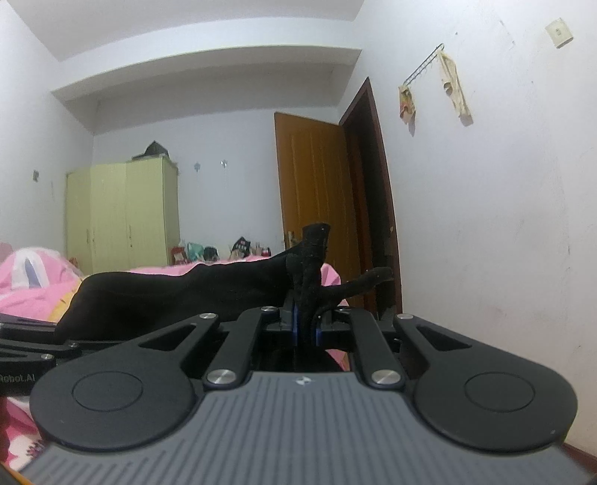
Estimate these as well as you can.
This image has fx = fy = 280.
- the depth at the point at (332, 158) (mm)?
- Approx. 2565 millimetres.
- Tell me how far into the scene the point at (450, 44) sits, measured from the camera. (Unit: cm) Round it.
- Approx. 93 centimetres.
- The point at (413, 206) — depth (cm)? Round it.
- Approx. 155 centimetres.
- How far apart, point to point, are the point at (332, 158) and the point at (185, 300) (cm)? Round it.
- Approx. 254 centimetres.
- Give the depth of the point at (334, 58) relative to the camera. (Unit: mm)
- Approx. 2000 millimetres.
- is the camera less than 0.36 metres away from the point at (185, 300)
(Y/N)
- Y.
